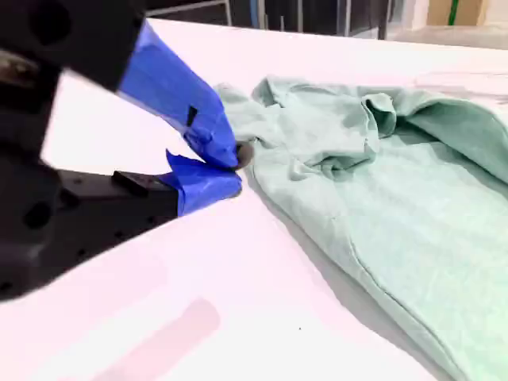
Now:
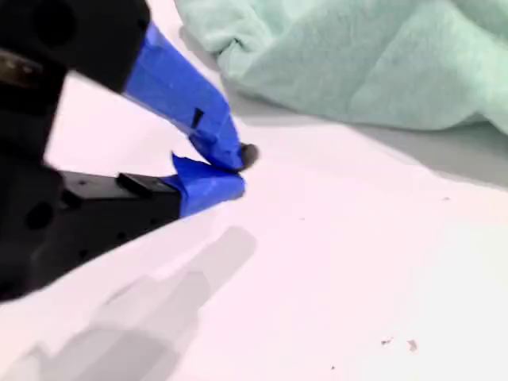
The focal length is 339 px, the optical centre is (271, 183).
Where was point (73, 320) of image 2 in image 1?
[52, 356]
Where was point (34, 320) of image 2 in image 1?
[8, 353]
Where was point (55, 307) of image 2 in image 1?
[35, 340]
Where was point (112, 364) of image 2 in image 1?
out of view
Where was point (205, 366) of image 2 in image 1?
out of view
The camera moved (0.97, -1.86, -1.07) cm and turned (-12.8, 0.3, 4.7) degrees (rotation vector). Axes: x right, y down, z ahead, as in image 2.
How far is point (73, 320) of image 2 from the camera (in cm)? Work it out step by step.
Same point in image 1: (52, 356)
Lens distortion: too large to triangulate
Depth ~ 14.4 cm
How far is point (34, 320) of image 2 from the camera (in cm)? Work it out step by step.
Same point in image 1: (8, 353)
Lens distortion: too large to triangulate
Depth ~ 14.7 cm
